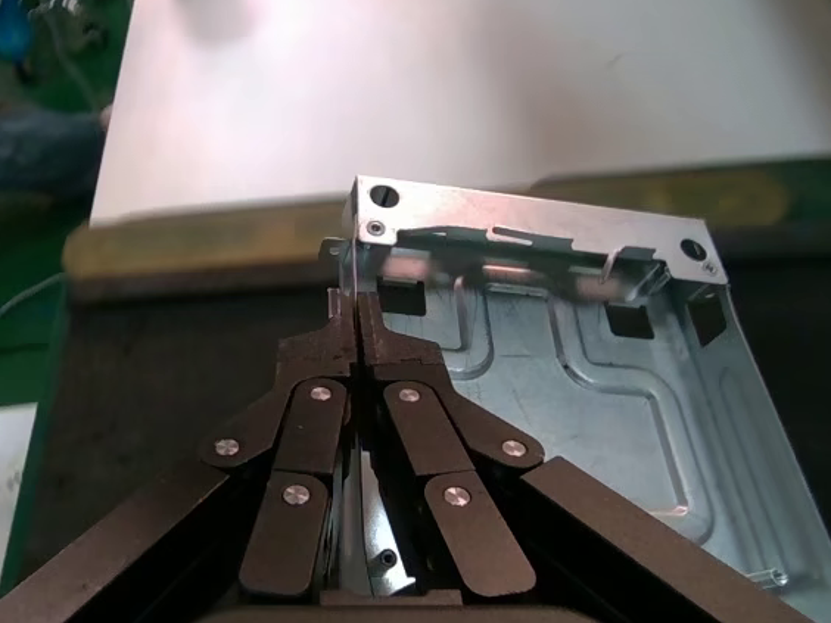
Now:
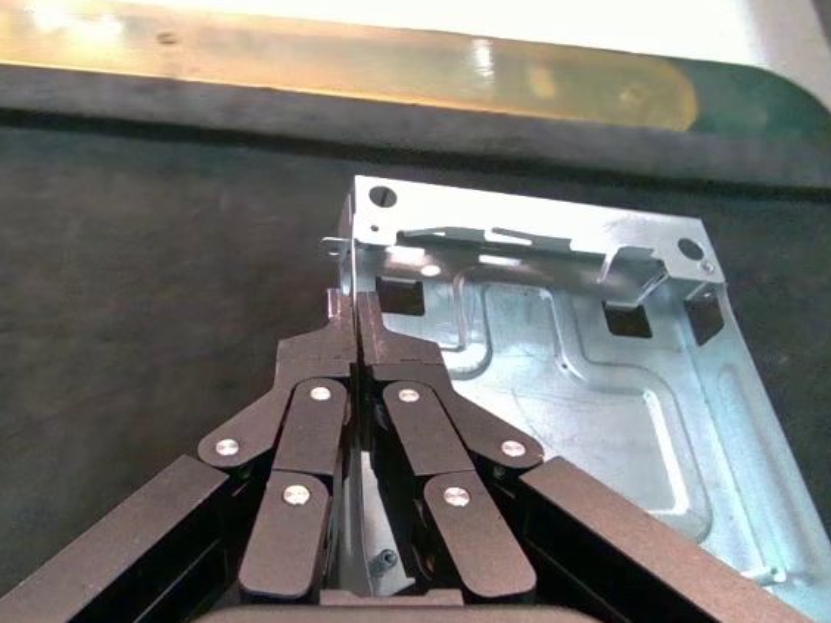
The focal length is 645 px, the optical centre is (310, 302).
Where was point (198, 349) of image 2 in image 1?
hidden
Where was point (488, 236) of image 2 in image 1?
moved
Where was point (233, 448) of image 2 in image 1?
on the gripper
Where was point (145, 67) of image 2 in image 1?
hidden
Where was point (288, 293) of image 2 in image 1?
hidden
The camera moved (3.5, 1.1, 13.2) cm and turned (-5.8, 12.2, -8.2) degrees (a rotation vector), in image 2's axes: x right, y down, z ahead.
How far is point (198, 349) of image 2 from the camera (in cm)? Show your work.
Same point in image 1: hidden, so can't triangulate
Estimated depth ≈ 20.8 cm
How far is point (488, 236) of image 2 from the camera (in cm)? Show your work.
Same point in image 1: it moved, so can't triangulate
Estimated depth ≈ 17.7 cm
